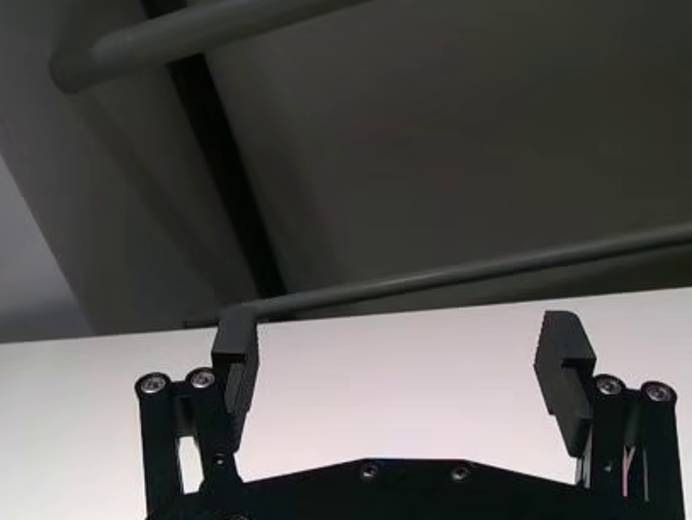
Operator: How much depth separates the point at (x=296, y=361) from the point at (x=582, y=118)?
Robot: 0.369 m
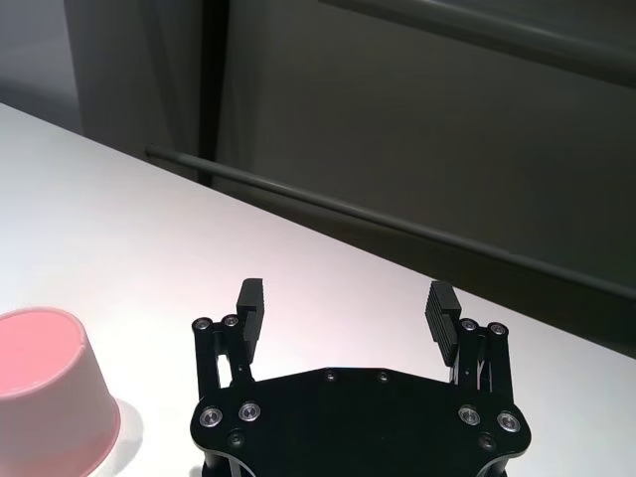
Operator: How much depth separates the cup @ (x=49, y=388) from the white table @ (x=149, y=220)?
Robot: 0.233 m
